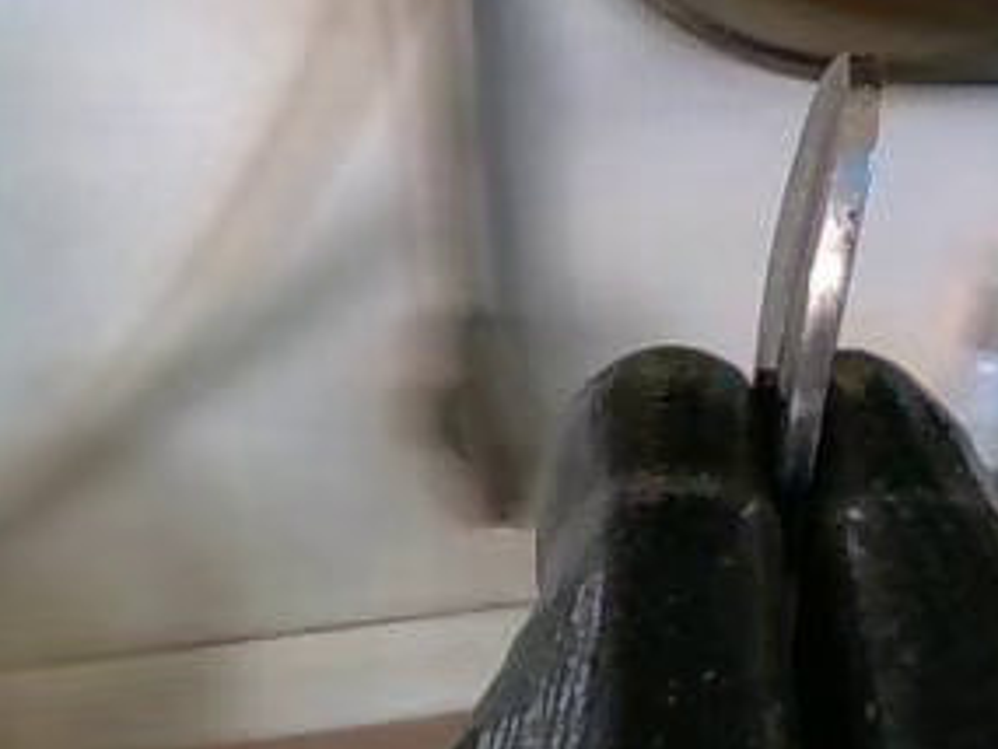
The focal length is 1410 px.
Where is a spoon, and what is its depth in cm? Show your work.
Position in the image: (817, 246)
Opposite edges: (774, 453), (852, 58)
Size in pixels = sqrt((852 - 774)^2 + (453 - 58)^2) = 403 px
Physical size ≈ 2.5 cm
Distance from the camera = focal length * physical size / size in pixels = 1410 * 2.5 / 403 = 8.7 cm
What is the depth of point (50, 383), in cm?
42.5
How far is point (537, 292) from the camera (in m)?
0.455
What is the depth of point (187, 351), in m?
0.433
